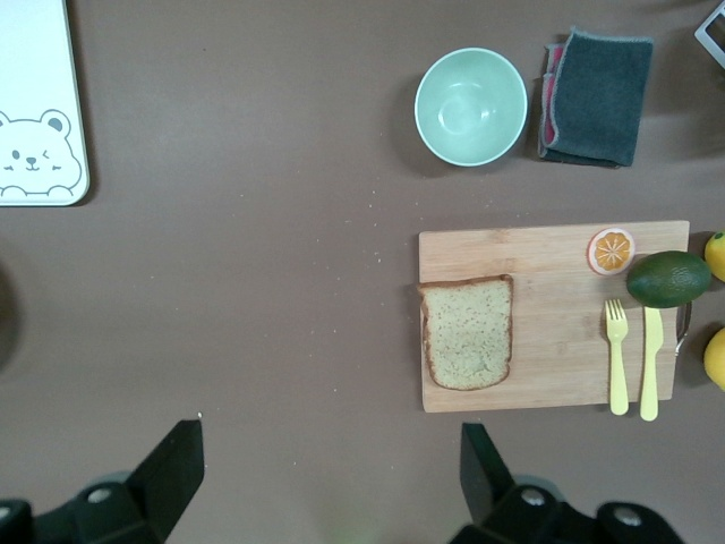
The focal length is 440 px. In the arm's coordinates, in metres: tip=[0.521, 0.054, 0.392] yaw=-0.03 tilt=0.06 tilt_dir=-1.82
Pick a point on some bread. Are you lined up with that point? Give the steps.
Bread: pixel (467, 314)
Going straight down, the gripper lands at: (357, 267)
Gap right in the image ≈ 0.132 m
Gap up in the image ≈ -0.055 m
Image right, in the arm's axes = (cos(yaw), sin(yaw)) = (cos(-0.03), sin(-0.03)) = (1.000, -0.030)
Image up, in the arm's axes = (-sin(yaw), cos(yaw)) = (0.030, 1.000)
Move = gap right × image right + gap up × image up = 0.132 × (1.000, -0.030) + (-0.055) × (0.030, 1.000) = (0.130, -0.059) m
Goal = tip + move = (0.521, 0.054) + (0.130, -0.059) = (0.651, -0.005) m
Length of the move = √(0.130² + (-0.059)²) = 0.143 m
Lined up (within 0.02 m)? 0.143 ≥ 0.02, so no
